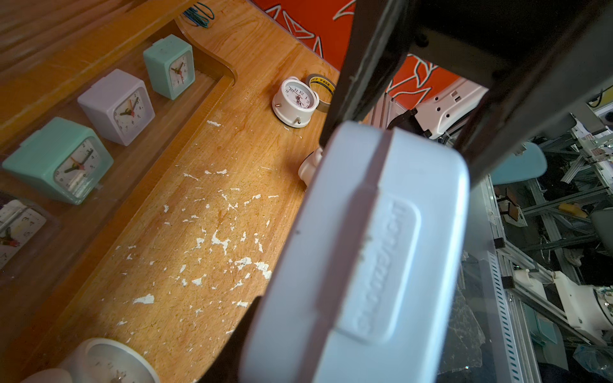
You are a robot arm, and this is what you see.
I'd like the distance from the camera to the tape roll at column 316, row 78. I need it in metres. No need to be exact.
0.54 m
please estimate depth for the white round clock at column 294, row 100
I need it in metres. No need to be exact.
0.43 m
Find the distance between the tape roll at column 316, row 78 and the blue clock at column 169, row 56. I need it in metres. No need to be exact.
0.34 m
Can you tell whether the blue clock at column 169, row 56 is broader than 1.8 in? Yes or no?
Yes
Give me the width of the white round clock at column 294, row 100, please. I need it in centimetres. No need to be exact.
8 cm
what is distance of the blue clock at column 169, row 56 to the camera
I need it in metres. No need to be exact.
0.29 m
